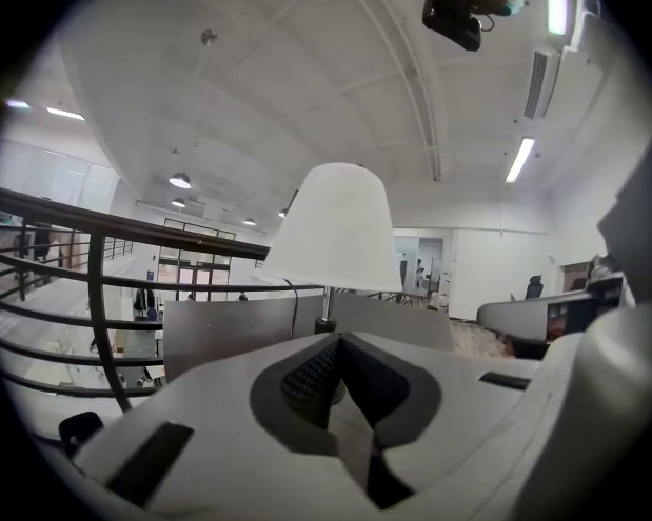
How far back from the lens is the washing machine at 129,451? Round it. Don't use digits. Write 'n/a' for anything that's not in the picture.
n/a
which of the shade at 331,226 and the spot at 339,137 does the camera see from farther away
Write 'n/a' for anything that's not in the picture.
the spot at 339,137
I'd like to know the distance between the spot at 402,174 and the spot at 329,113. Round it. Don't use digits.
two hundred fifty-one centimetres
